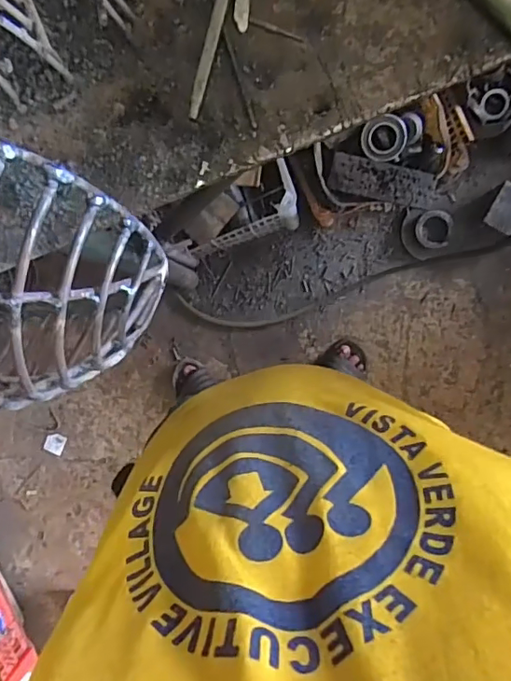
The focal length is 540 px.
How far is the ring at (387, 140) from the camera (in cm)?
106.6
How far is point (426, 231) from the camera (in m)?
1.215
